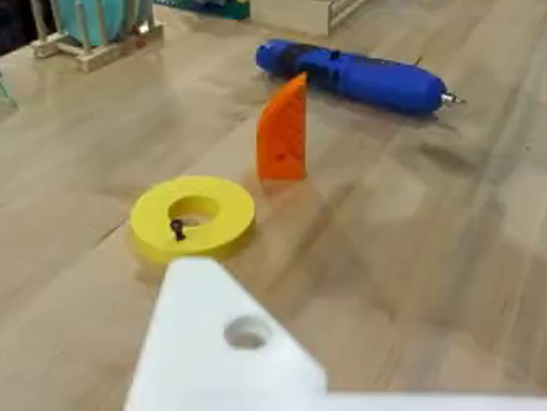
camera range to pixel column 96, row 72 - 65.5 cm
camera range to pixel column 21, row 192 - 48.3 cm
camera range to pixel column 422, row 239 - 42.8 cm
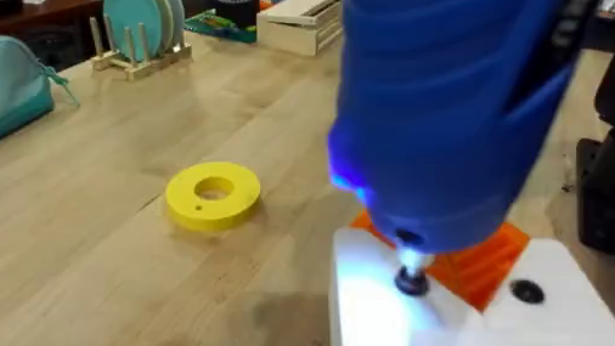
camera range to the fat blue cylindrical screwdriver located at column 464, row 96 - 9.5 cm
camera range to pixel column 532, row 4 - 8.4 cm
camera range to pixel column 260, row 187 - 45.3 cm
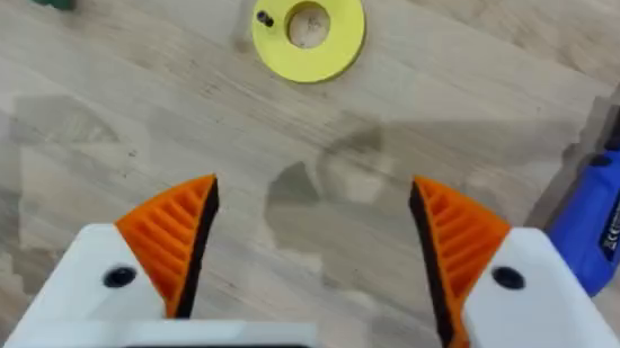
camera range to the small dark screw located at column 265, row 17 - 30.7 cm
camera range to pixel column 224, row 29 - 34.1 cm
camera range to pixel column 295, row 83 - 33.8 cm
